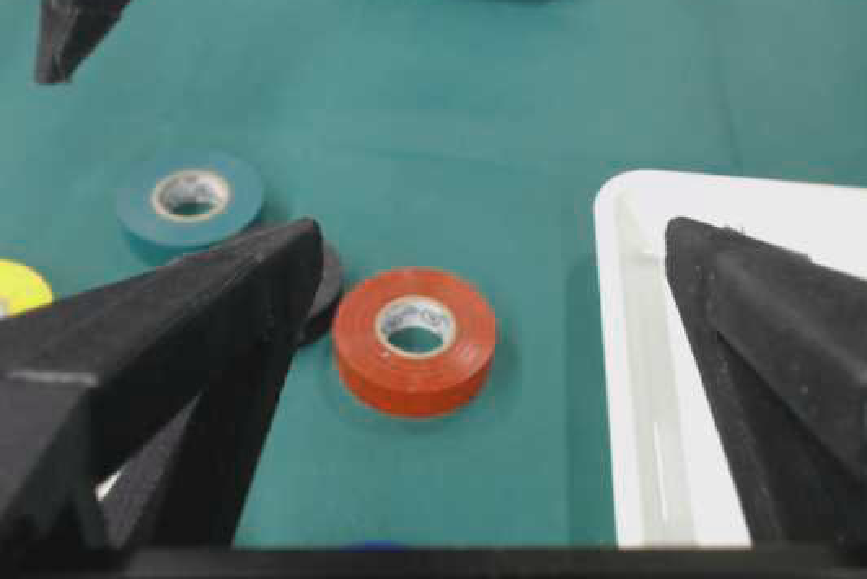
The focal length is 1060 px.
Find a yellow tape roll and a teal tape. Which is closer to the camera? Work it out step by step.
Yellow tape roll: at (23, 289), depth ≈ 46.1 cm
Teal tape: at (183, 199), depth ≈ 53.4 cm
Compare the depths: 46.1 < 53.4
Closer: yellow tape roll
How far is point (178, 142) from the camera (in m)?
0.569
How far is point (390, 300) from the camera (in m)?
0.480
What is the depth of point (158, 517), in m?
0.116
